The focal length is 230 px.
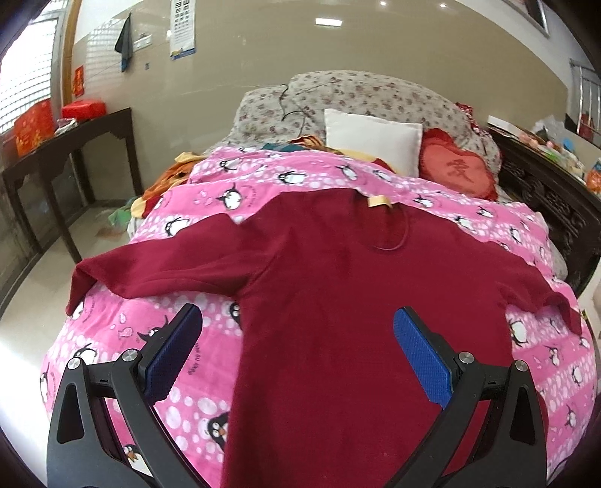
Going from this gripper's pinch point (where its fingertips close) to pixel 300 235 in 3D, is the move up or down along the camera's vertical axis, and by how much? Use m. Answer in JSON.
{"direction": "up", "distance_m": 0.048}

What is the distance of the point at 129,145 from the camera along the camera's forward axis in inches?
49.09

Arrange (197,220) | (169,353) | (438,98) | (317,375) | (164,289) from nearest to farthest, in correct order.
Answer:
(169,353) → (317,375) → (164,289) → (197,220) → (438,98)

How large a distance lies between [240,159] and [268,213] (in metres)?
0.283

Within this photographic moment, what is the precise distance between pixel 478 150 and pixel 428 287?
1044mm

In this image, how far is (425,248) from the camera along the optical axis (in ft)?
1.036

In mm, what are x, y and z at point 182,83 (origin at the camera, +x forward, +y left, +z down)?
(1037, 704, -997)

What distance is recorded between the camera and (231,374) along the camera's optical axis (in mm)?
196

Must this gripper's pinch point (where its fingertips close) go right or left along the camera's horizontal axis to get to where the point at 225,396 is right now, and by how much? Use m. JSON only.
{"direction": "left", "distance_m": 0.067}

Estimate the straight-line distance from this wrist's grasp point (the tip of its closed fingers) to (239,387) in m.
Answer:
0.118

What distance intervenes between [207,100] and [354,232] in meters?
1.306

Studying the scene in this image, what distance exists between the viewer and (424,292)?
0.265 meters

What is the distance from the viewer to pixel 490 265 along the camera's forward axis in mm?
277

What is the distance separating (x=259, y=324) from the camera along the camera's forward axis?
0.749 feet

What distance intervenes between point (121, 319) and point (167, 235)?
0.193 meters

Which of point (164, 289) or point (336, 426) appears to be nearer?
point (336, 426)

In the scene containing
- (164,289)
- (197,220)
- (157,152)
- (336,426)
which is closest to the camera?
(336,426)

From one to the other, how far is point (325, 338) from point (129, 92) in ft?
6.184

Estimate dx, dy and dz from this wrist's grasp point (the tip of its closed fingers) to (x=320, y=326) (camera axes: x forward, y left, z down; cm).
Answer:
(10.8, -2.6, 5.3)

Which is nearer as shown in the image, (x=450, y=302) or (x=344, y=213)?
(x=450, y=302)

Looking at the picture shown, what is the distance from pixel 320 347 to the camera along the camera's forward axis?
0.221 meters

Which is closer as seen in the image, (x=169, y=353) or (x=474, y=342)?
(x=169, y=353)

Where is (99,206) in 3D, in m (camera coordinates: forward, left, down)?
(1.521, 1.806, -0.358)

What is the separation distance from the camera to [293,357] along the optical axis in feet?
0.692

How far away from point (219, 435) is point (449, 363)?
19.8cm

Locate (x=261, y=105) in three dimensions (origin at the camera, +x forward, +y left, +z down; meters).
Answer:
(0.855, 0.152, -0.600)

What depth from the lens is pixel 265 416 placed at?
16.2 centimetres
